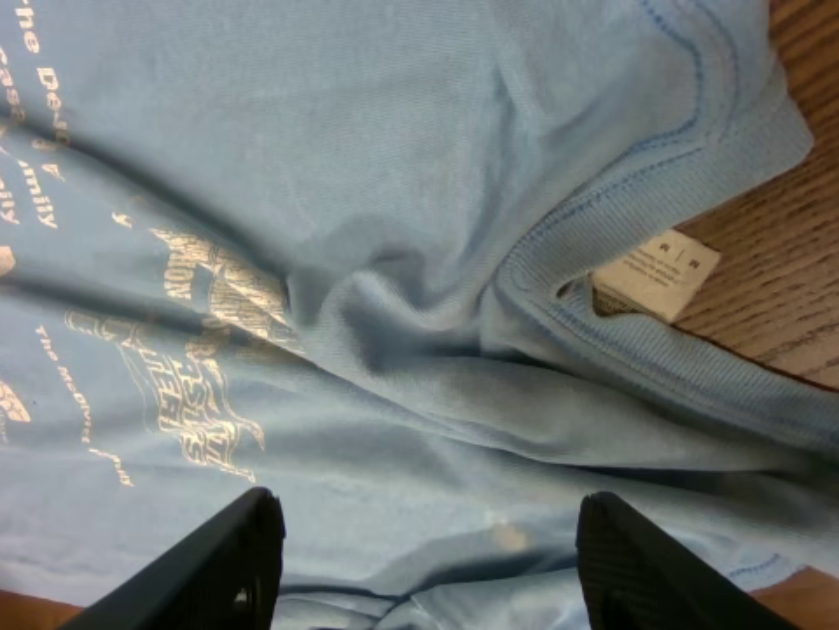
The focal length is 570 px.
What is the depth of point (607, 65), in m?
0.136
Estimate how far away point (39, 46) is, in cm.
19.3
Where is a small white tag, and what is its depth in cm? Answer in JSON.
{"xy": [652, 279], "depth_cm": 15.6}
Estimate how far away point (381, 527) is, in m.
0.238
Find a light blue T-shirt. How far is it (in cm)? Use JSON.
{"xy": [252, 216], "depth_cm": 19.4}
